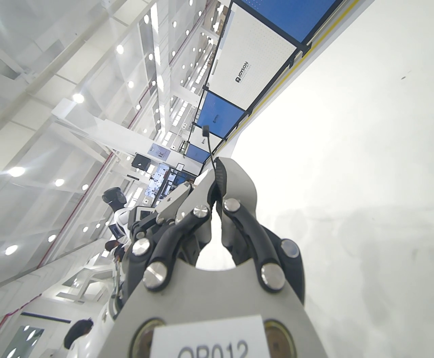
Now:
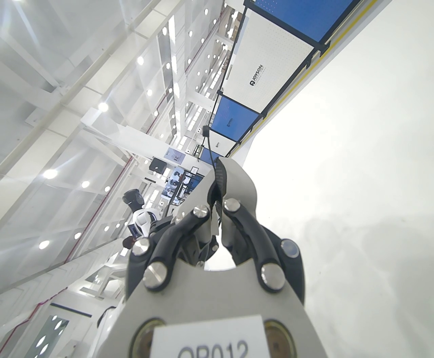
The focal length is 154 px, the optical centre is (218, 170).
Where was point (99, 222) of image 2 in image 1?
[76, 223]
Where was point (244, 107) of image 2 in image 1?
[230, 104]
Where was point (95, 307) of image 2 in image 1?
[74, 312]
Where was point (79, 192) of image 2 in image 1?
[52, 191]
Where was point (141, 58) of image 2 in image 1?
[120, 46]
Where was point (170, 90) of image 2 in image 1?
[153, 83]
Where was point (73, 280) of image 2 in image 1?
[48, 285]
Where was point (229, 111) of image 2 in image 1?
[215, 107]
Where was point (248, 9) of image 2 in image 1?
[233, 4]
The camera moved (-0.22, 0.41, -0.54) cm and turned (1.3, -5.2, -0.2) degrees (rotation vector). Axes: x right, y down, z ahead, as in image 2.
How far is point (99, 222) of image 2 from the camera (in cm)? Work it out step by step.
Same point in image 1: (76, 223)
Lens distortion: too large to triangulate
Depth by eye ≈ 563.0 cm
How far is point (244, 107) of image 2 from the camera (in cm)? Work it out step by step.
Same point in image 1: (230, 104)
Lens distortion: small
Corrected for the turn = (230, 104) rotated by (-1.3, 5.2, 0.2) degrees = (244, 107)
Disparity in x = 244 − 244 = 0 px, too small to triangulate
Depth by eye ≈ 306.7 cm
